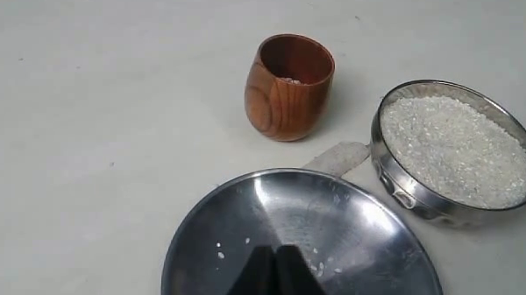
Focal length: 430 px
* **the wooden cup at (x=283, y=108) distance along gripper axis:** 0.248 metres
